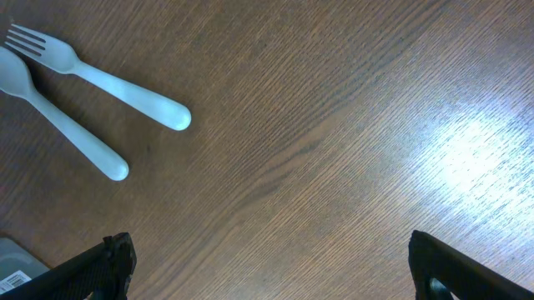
The end effector points straight at the pale plastic spoon located at x=17, y=87 after shifting 212 millimeters left and 24 millimeters up.
Pointing the fingers straight at the fork located at x=56, y=55 calls for a shift of 175 millimeters left and 50 millimeters up.
The approach-axis offset between the TCP and the pale plastic spoon located at x=17, y=87 is 157 millimeters.
The depth of the fork located at x=56, y=55 is 223 millimeters.
